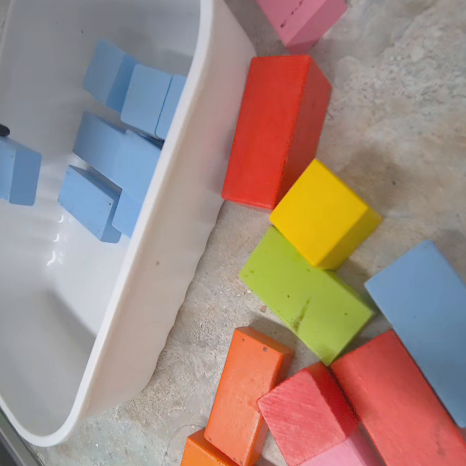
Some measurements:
- the green brick broader than 0.6 in
Answer yes or no.
- Yes.
- How far off is the yellow cube at x=320, y=216 from the white plastic tray at x=68, y=305?
- 8.7 in.
- Which is the far one, the green brick or the white plastic tray?
- The white plastic tray.
- Give me a length estimate for the green brick.
- 2.4 in.
